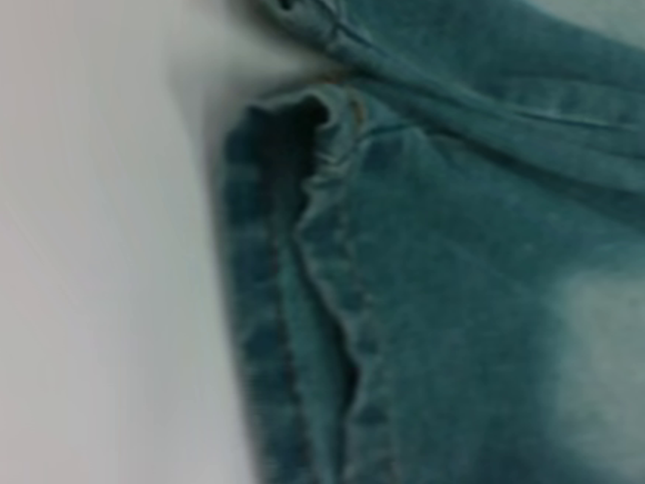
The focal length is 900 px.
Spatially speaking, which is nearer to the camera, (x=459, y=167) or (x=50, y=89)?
(x=50, y=89)

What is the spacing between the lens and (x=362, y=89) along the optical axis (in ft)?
0.786

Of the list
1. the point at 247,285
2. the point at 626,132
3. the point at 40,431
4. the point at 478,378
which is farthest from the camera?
the point at 626,132

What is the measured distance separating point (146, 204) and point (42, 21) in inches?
1.65

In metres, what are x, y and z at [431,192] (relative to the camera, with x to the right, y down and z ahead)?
(0.030, -0.014, 0.248)

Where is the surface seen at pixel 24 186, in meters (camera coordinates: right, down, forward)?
(-0.057, -0.011, 0.177)

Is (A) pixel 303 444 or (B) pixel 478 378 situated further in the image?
(B) pixel 478 378

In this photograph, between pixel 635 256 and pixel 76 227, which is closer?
pixel 76 227

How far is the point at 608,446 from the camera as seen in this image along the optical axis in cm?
29.3

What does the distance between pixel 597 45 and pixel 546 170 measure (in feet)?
0.204

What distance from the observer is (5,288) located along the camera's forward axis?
0.171 m

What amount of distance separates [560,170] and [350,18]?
0.306 feet

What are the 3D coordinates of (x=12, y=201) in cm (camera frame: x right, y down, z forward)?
(-5.9, -0.8, 17.5)

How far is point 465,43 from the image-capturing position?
0.915 ft

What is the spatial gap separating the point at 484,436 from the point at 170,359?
103 millimetres

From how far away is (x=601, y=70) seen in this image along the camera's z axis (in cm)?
31.4

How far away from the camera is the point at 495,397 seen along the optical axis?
257 millimetres

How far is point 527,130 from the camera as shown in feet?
0.892

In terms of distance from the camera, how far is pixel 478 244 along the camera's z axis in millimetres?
260

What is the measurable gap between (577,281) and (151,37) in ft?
0.535

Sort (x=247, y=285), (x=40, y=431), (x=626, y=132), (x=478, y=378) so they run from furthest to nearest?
(x=626, y=132)
(x=478, y=378)
(x=247, y=285)
(x=40, y=431)

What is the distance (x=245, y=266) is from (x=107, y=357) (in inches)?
1.59

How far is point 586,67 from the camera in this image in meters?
0.310
